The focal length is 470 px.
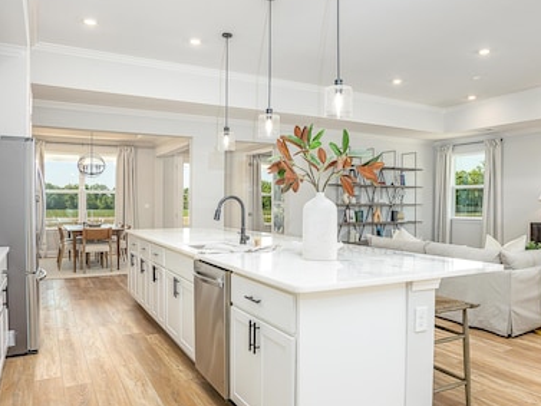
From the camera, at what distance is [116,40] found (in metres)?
5.27

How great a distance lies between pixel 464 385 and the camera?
8.78 ft

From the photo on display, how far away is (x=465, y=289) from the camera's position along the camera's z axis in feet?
14.1

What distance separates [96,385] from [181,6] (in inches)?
124

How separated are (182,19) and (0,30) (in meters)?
1.48

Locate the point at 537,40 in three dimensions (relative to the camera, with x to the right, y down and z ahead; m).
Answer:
(2.82, -1.71, 4.73)

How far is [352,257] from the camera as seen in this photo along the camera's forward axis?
285 cm

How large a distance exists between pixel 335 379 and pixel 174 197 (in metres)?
9.12

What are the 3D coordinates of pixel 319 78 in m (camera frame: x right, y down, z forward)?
(0.69, -1.73, 6.50)

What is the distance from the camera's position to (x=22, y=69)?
4337 millimetres

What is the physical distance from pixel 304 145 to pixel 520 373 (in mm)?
2284

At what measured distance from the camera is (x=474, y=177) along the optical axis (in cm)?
876

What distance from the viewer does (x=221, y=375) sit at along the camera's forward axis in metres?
2.72

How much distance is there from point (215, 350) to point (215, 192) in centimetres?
466

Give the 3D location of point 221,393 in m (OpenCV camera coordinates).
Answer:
(-0.27, 1.10, 2.73)

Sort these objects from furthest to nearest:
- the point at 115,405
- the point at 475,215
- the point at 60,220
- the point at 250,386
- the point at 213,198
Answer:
the point at 60,220 > the point at 475,215 > the point at 213,198 > the point at 115,405 > the point at 250,386

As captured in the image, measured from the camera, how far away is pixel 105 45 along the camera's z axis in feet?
17.8

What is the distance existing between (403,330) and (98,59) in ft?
16.1

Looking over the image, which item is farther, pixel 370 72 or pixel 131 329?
pixel 370 72

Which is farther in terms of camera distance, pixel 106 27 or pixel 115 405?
pixel 106 27

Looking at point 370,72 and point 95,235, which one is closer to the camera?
point 370,72

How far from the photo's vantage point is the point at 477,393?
286 cm

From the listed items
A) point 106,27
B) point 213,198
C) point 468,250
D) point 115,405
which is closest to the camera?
point 115,405
